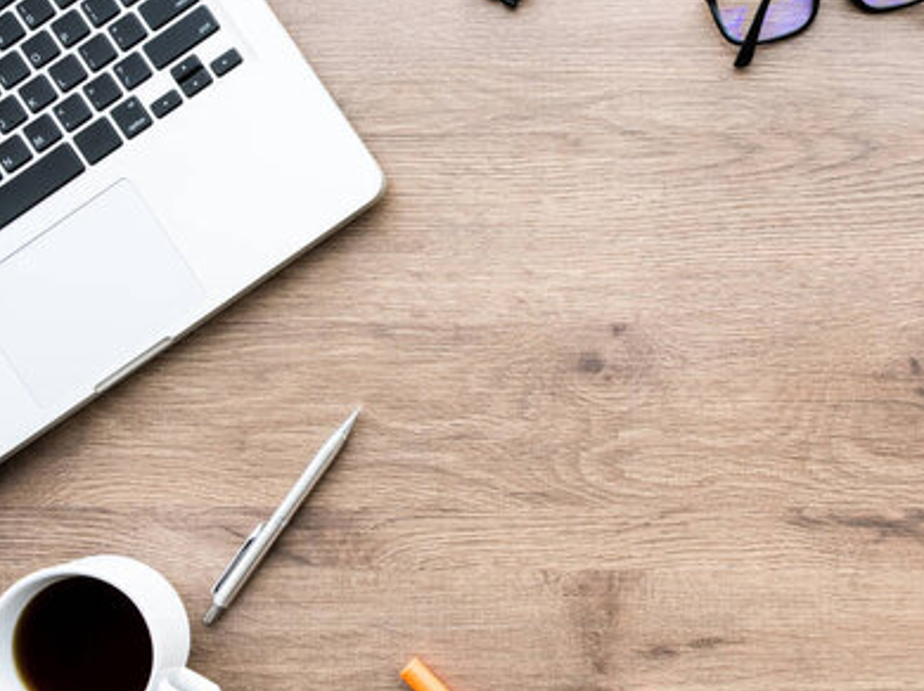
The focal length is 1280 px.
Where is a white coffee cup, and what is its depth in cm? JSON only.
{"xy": [162, 675], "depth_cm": 62.8}
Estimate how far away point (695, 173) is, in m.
0.682
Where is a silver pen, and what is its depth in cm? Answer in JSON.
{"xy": [273, 526], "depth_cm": 66.9}
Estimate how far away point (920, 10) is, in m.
0.685
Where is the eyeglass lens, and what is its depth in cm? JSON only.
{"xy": [775, 15], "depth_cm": 68.3}
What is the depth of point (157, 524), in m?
0.680
